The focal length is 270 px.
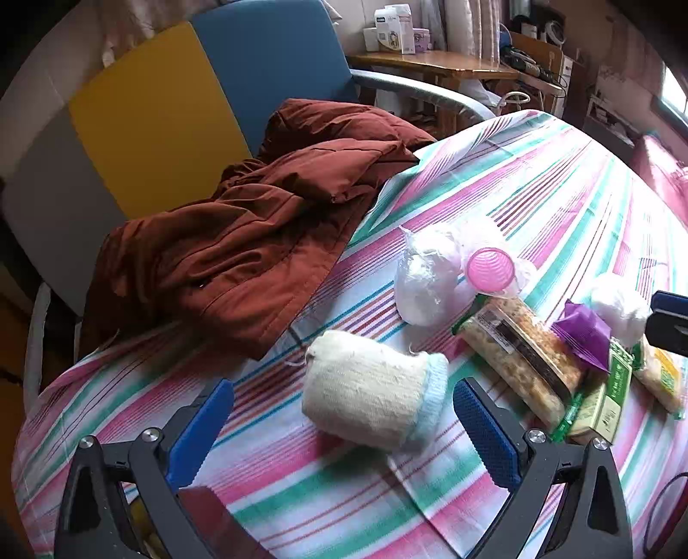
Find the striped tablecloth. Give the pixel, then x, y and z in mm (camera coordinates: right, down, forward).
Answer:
[538,185], at (238, -140, 233)

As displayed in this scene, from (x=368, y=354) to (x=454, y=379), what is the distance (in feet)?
0.221

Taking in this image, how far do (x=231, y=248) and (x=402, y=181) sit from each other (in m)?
0.171

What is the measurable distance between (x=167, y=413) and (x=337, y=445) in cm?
13.4

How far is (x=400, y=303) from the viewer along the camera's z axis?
158 millimetres

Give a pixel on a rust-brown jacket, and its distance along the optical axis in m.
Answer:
[258, 241], 0.179 m

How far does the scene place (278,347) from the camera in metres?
0.177

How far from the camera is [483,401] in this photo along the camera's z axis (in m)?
0.085

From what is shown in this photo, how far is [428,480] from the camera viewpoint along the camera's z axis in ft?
0.395

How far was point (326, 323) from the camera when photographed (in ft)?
0.597

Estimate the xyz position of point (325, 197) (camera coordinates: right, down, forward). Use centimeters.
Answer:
(-1.3, -7.9, 19.1)

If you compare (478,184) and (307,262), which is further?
(478,184)

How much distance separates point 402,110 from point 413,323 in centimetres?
141.7

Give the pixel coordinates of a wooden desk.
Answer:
(434,65)

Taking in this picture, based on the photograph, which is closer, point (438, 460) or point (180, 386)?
point (438, 460)

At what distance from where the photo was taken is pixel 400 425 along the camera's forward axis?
108 mm

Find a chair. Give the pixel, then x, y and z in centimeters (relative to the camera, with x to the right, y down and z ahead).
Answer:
[164, 116], at (-42.9, -44.2, 40.6)

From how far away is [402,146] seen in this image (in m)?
0.224

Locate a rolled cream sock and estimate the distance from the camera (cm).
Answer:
(370, 387), 11.5 cm

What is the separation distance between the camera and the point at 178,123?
437 millimetres

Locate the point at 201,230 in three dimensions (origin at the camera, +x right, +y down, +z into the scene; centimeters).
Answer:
(-9.9, -4.9, 16.1)

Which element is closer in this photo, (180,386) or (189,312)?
(189,312)
